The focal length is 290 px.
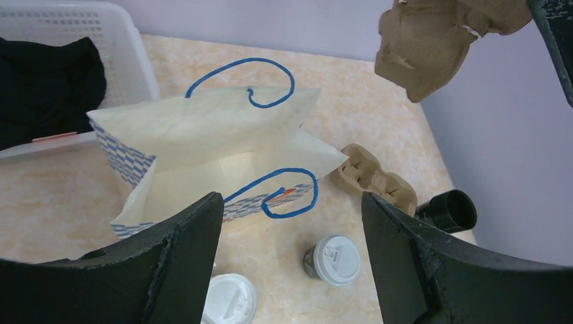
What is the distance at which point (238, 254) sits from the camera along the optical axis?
0.548 metres

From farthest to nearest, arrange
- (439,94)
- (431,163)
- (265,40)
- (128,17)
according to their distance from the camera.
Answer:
1. (439,94)
2. (431,163)
3. (265,40)
4. (128,17)

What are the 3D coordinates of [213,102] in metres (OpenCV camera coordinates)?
(-0.096, -0.072, 0.357)

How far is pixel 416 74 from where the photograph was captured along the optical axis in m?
0.237

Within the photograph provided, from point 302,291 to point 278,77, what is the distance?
510 mm

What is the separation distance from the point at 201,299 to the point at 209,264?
0.014 meters

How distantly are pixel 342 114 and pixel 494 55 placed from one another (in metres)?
0.448

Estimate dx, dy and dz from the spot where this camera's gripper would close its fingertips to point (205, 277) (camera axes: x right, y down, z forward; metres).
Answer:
(-0.035, 0.028, -0.030)

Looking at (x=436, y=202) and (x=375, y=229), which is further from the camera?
(x=436, y=202)

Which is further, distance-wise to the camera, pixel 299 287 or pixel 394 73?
pixel 299 287

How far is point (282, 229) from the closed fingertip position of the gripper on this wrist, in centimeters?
46.6

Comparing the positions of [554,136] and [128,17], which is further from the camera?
[554,136]

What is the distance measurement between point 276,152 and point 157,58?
430 millimetres

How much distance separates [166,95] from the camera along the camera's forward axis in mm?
624

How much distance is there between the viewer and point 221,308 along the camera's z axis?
46.4 centimetres

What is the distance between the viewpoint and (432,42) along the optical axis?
207mm

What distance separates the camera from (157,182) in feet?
1.779

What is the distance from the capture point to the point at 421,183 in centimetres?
80.3

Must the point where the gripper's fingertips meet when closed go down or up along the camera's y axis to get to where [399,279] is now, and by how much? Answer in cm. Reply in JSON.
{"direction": "down", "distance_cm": 2.0}

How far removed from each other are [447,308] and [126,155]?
331 mm

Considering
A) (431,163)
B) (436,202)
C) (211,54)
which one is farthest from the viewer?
(431,163)

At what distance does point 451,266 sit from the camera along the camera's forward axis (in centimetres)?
6.6

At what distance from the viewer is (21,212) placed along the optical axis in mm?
449

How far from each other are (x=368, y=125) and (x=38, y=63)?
2.327 feet

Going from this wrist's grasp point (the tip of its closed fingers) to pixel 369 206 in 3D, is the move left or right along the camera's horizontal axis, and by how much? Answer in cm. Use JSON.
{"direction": "right", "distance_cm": 3.6}

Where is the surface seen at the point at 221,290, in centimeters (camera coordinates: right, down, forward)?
(-11.3, 20.8, 47.1)

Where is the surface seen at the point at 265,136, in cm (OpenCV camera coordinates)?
(-3.4, -3.4, 38.7)
